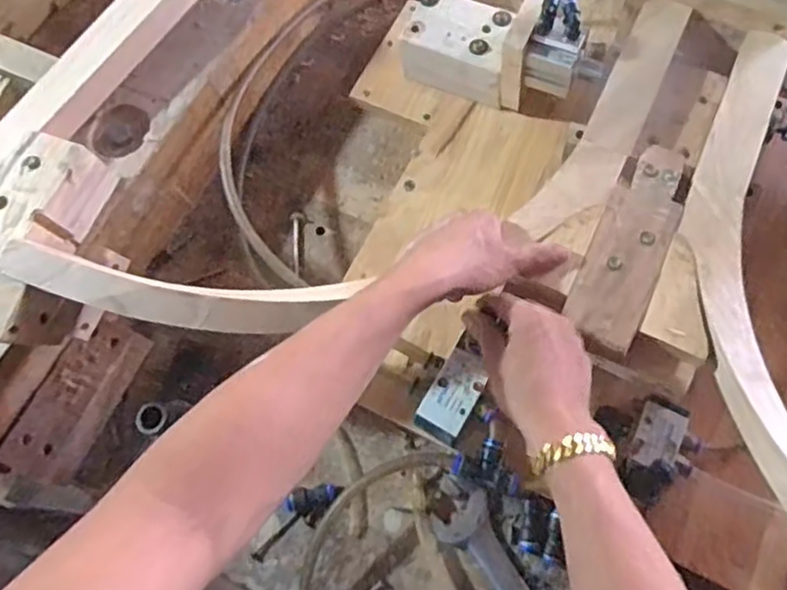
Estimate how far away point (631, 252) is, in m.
0.54
